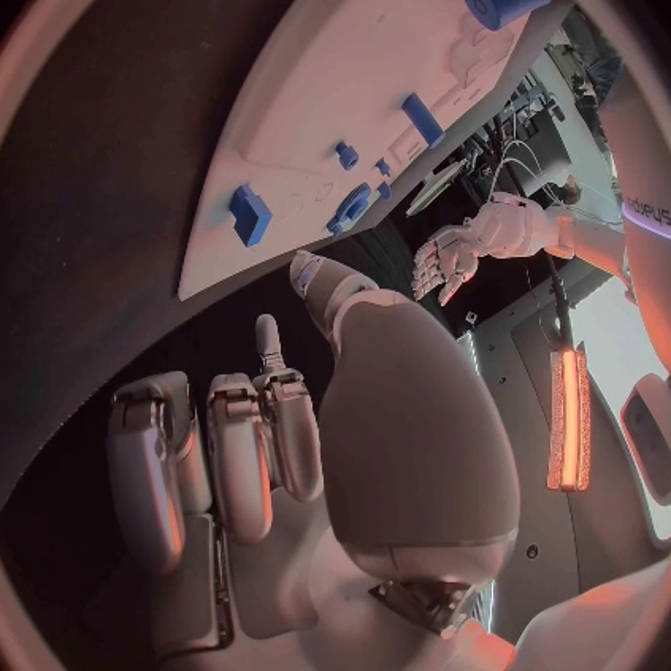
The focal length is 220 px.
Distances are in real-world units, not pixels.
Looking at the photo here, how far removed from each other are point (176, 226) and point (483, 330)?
2934mm

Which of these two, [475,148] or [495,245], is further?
[475,148]

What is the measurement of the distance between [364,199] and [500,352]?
232.8 centimetres

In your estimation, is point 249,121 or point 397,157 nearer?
point 249,121

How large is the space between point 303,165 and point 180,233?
92mm

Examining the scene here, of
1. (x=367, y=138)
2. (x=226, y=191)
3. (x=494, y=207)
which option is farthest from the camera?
(x=494, y=207)

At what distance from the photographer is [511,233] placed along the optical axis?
300 mm

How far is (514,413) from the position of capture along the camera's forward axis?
1365mm

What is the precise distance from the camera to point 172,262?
0.122 m

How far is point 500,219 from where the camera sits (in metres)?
0.303

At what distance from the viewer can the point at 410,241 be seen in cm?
253.5

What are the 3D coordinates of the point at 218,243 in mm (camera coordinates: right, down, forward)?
(-90, -58, 145)

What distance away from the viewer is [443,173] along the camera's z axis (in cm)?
130.4

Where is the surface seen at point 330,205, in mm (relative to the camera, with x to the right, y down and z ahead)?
(-5, -133, 256)

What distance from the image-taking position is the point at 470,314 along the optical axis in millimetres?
2496

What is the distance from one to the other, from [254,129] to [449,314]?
2985mm

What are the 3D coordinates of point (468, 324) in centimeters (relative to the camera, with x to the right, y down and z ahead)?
(178.5, -14.1, 256.0)

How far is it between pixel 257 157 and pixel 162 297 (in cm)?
11.7

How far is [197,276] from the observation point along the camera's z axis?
0.155m

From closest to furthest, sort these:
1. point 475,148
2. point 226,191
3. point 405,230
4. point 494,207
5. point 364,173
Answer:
point 226,191
point 364,173
point 494,207
point 475,148
point 405,230

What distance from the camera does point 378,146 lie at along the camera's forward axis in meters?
0.193

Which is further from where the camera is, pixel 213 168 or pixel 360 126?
pixel 360 126

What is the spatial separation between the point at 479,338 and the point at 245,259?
2803mm
